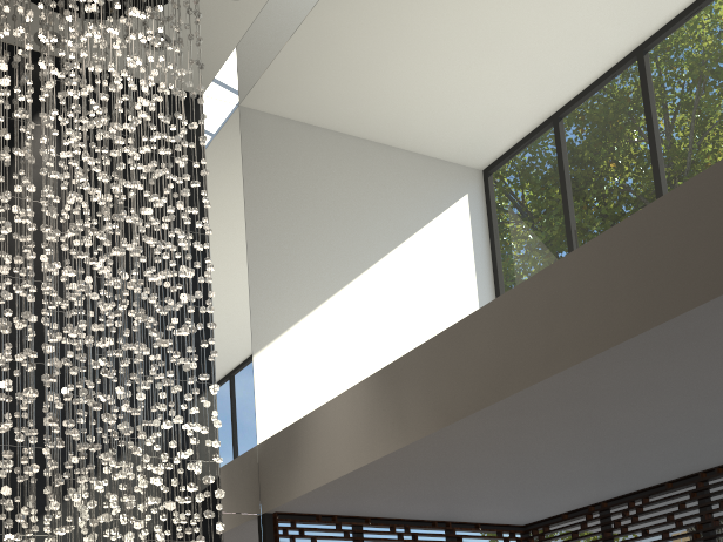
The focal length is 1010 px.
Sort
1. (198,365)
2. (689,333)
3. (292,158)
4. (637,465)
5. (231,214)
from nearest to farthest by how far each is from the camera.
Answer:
(689,333) → (637,465) → (198,365) → (231,214) → (292,158)

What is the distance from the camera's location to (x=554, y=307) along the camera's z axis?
4.64 m

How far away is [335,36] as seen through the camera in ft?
24.7

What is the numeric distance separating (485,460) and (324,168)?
128 inches

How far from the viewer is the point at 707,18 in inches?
293

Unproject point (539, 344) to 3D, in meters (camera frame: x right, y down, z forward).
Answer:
(0.80, 0.33, 4.67)

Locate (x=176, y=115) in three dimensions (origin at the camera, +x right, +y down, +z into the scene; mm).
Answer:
(-1020, -825, 5911)

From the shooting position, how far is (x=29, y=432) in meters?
4.67

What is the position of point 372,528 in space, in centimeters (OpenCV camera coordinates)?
(9, 183, 718)

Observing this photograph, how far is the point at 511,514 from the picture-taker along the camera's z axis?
7.37 metres

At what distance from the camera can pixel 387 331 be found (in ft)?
26.2

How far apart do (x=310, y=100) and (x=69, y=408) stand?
3.30 meters

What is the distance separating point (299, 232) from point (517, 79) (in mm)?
1944

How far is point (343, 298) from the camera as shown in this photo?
789 centimetres

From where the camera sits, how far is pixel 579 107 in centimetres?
837

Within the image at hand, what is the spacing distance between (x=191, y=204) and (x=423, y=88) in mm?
1960

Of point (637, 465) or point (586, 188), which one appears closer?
point (637, 465)

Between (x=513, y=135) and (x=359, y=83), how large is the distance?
1507mm

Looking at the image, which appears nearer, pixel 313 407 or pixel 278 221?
pixel 313 407

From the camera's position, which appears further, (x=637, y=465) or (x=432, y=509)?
(x=432, y=509)

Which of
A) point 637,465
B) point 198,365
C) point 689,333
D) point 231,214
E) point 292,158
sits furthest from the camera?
point 292,158

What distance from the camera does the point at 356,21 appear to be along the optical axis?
7.39 meters

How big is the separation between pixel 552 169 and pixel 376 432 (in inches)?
139
